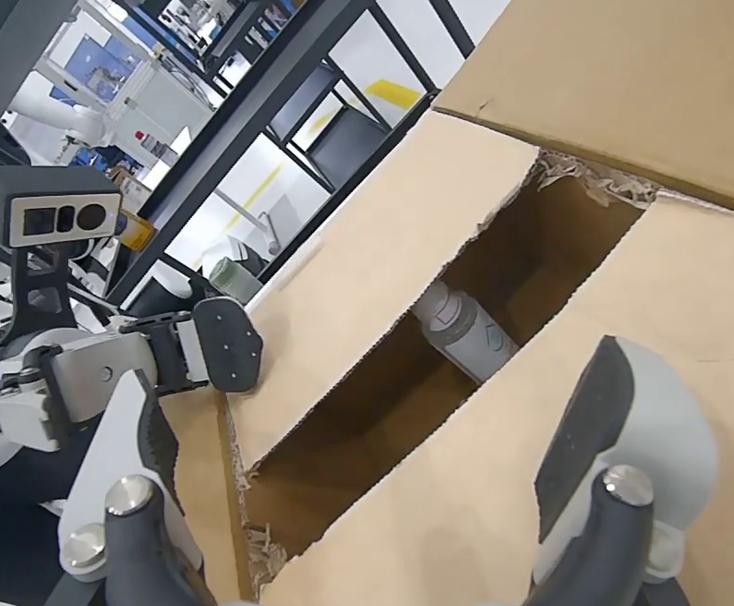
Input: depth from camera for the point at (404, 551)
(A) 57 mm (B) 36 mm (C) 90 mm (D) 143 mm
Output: D
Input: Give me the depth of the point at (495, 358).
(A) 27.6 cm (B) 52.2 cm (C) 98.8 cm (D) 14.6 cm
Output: A
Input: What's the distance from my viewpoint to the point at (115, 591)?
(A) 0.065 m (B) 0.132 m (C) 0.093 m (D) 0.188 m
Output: A
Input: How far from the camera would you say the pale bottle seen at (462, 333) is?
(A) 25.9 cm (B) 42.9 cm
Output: A
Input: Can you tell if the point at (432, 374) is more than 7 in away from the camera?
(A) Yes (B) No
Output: A
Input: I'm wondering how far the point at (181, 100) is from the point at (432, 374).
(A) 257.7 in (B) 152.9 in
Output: B
